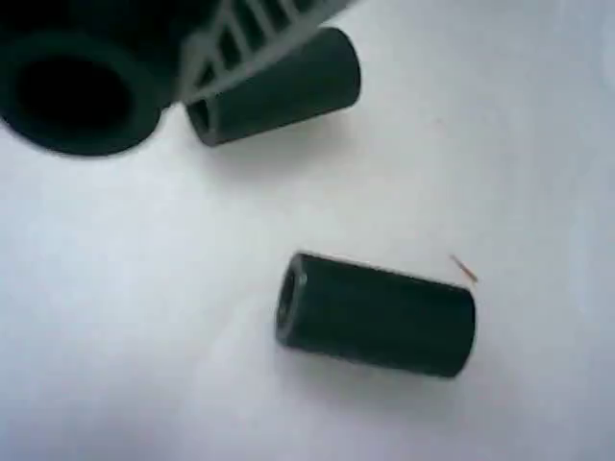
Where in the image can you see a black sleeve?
(66, 85)

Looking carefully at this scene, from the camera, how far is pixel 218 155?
197 millimetres

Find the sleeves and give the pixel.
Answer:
(280,85)
